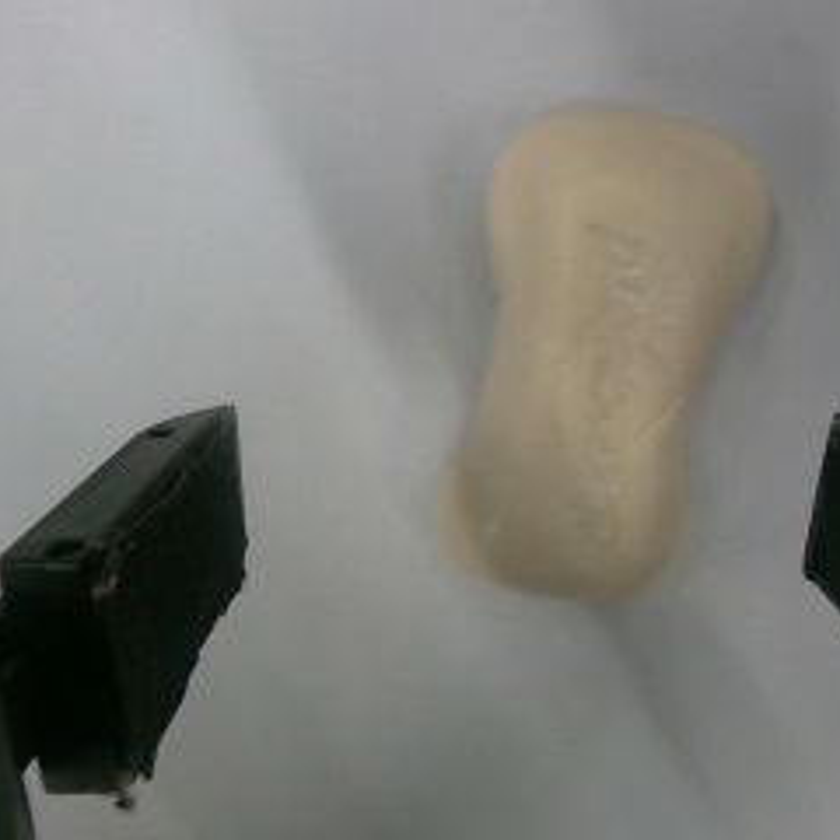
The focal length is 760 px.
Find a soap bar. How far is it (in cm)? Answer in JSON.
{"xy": [628, 197], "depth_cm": 12.6}
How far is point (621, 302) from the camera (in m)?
0.13
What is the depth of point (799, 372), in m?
0.17
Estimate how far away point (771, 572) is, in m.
0.18
